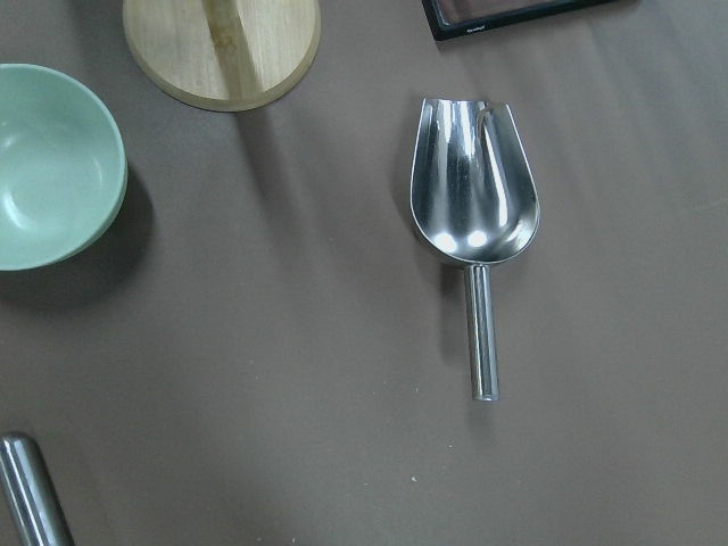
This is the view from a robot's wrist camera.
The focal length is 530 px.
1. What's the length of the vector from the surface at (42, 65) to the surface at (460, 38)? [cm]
32.8 centimetres
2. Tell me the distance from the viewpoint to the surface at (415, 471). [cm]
39.6 centimetres
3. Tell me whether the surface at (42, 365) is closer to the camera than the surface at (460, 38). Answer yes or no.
yes
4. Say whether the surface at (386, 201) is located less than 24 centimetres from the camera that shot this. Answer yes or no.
no
